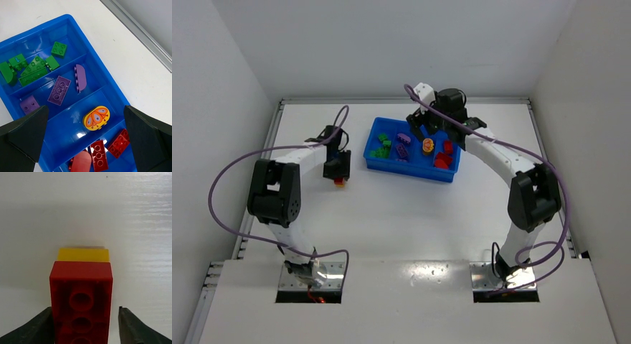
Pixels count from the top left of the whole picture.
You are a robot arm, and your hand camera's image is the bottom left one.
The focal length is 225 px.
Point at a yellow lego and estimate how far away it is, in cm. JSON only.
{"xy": [84, 254], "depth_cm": 13.8}
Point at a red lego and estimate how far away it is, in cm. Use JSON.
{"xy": [81, 317], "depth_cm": 13.0}
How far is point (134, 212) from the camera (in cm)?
13.6
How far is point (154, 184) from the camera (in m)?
0.128
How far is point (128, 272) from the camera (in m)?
0.157
